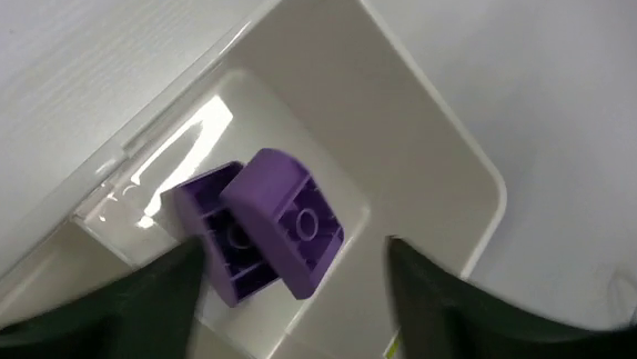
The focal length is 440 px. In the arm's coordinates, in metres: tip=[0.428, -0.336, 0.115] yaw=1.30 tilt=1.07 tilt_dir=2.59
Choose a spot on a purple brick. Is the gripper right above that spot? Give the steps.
Purple brick: pixel (276, 220)
Going straight down, the gripper lands at: (259, 248)
Gap right in the image ≈ 0.003 m
Gap up in the image ≈ 0.010 m
Image right, in the arm's axes = (cos(yaw), sin(yaw)) = (cos(1.30), sin(1.30)) = (0.267, 0.964)
Image up, in the arm's axes = (-sin(yaw), cos(yaw)) = (-0.964, 0.267)
Move = gap right × image right + gap up × image up = 0.003 × (0.267, 0.964) + 0.010 × (-0.964, 0.267) = (-0.009, 0.006) m
New position = tip + move = (0.428, -0.336) + (-0.009, 0.006) = (0.419, -0.330) m
Length of the move = √((-0.009)² + 0.006²) = 0.011 m
Lined up (within 0.02 m)? 0.011 < 0.02, so yes
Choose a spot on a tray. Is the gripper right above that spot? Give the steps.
Tray: pixel (443, 137)
Going straight down, the gripper lands at: (259, 248)
Gap right in the image ≈ 0.082 m
Gap up in the image ≈ 0.050 m
Image right, in the arm's axes = (cos(yaw), sin(yaw)) = (cos(1.30), sin(1.30)) = (0.267, 0.964)
Image up, in the arm's axes = (-sin(yaw), cos(yaw)) = (-0.964, 0.267)
Move = gap right × image right + gap up × image up = 0.082 × (0.267, 0.964) + 0.050 × (-0.964, 0.267) = (-0.026, 0.092) m
New position = tip + move = (0.428, -0.336) + (-0.026, 0.092) = (0.402, -0.244) m
Length of the move = √((-0.026)² + 0.092²) = 0.096 m
Lined up (within 0.02 m)? 0.096 ≥ 0.02, so no
